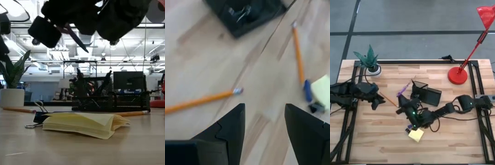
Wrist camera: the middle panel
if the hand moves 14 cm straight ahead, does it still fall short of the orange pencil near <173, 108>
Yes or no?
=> no
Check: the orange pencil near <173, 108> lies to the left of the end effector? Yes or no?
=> yes
